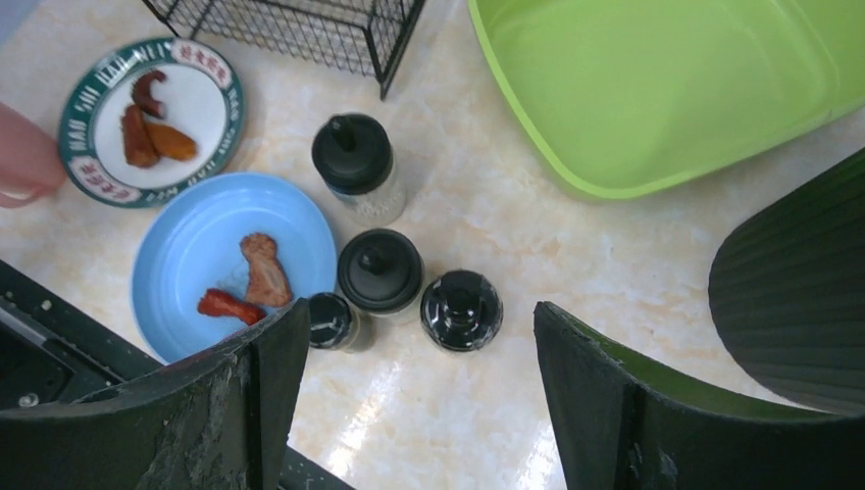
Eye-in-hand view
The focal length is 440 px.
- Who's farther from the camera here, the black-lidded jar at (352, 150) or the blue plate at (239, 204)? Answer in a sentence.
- Seen from the camera, of the black-lidded jar at (352, 150) and the blue plate at (239, 204) the further one is the blue plate.
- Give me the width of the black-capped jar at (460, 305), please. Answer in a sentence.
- A grasp on the black-capped jar at (460, 305) requires a jaw opening of about 5.6 centimetres.
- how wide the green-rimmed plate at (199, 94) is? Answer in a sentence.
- Measured across, the green-rimmed plate at (199, 94) comes to 19.8 centimetres.
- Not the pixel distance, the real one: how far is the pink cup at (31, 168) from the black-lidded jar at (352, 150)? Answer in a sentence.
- Measured in 3D, the distance from the pink cup at (31, 168) to the black-lidded jar at (352, 150) is 34.0 centimetres.
